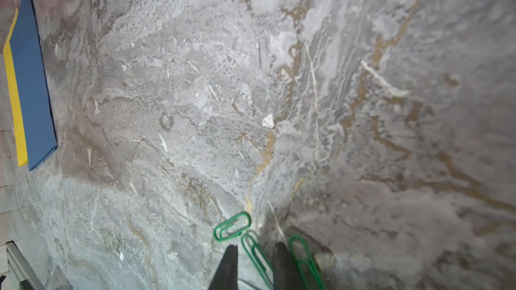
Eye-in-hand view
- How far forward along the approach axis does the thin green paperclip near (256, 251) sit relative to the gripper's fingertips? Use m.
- ~0.008 m
